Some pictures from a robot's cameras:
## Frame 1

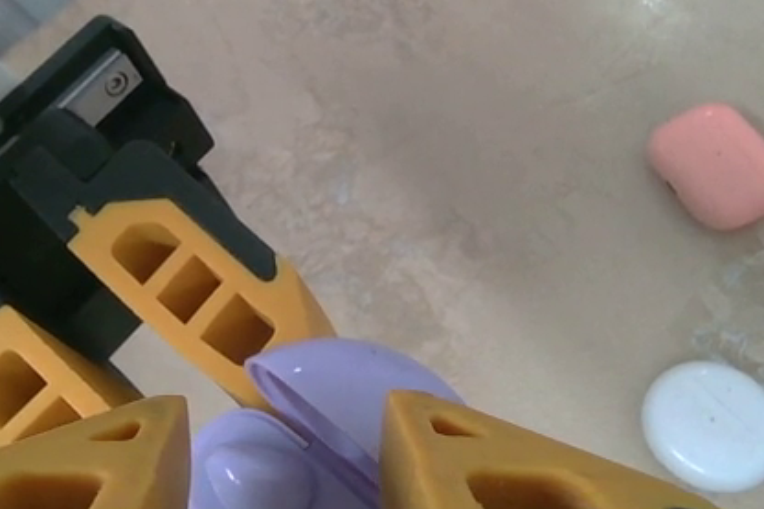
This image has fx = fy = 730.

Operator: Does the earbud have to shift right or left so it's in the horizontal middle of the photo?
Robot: right
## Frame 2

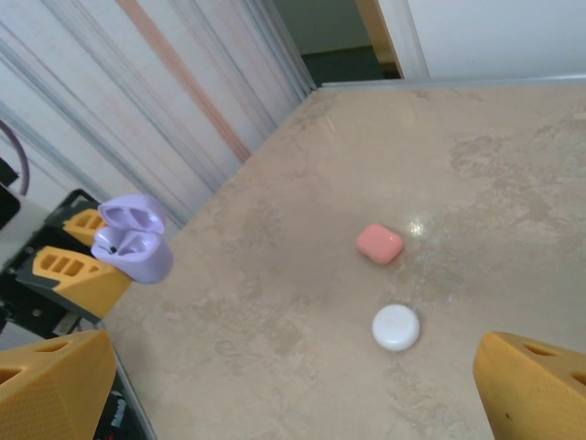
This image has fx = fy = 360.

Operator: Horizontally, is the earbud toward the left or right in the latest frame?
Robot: left
